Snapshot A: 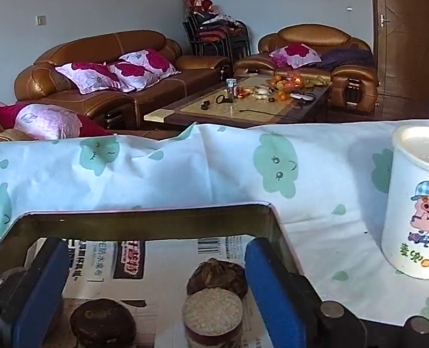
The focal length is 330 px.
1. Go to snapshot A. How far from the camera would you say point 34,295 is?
7.4 cm
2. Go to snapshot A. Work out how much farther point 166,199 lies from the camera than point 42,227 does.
5.6 cm
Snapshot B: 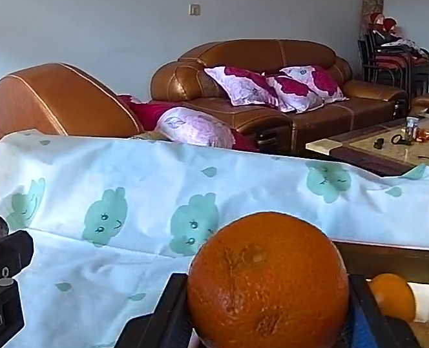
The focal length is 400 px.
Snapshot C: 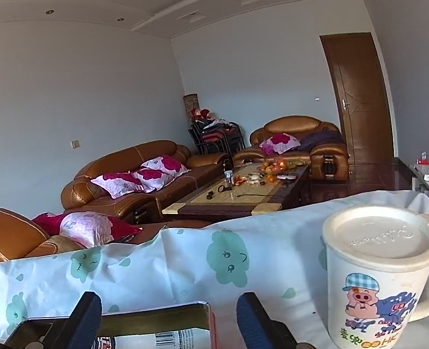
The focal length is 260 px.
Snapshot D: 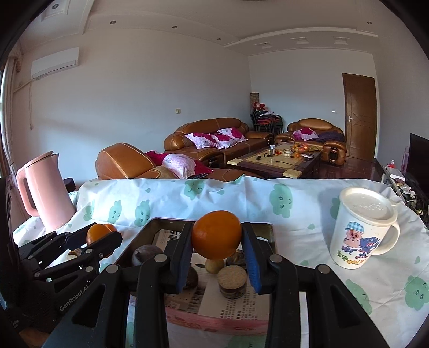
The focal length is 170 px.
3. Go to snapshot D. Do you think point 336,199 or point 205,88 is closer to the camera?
Point 336,199
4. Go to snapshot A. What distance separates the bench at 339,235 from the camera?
27.8 cm
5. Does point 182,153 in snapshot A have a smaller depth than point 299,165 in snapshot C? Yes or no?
Yes
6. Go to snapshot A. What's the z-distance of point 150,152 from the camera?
31.5 cm
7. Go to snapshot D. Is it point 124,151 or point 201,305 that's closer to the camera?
Point 201,305
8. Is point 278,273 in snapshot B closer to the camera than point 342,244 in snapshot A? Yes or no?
Yes
